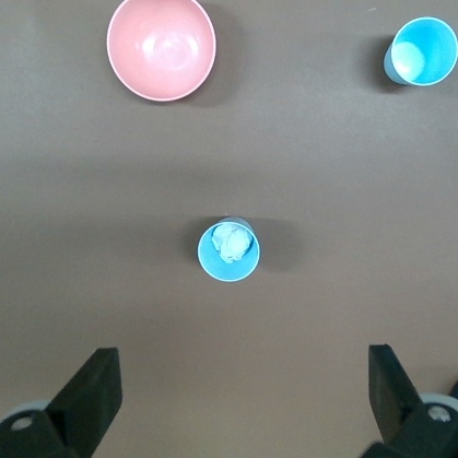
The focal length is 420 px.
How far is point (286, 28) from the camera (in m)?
0.553
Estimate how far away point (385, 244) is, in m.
0.597
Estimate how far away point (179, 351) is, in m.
0.630
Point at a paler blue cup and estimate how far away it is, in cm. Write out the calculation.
Pixel: (422, 53)
Edges: (421, 18), (421, 85)
Size in pixels = 85 − 18 = 67 px
Physical size ≈ 8.0 cm
Distance from the camera = focal length × physical size / size in pixels = 420 × 8.0 / 67 = 50.1 cm
